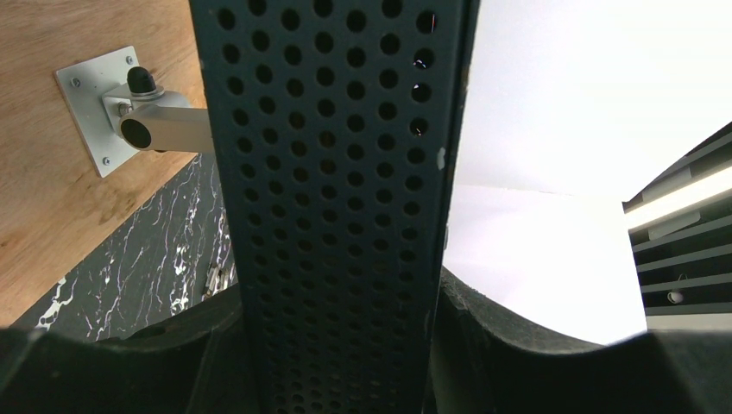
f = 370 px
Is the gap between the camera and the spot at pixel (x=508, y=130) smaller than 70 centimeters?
No

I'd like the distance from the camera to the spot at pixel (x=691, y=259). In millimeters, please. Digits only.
2247

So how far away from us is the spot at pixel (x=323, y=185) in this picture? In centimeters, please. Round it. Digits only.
7

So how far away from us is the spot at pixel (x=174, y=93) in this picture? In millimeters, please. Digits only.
358

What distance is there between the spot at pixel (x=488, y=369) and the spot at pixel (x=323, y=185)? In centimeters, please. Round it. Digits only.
5

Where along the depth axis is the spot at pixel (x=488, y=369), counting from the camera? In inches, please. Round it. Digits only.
3

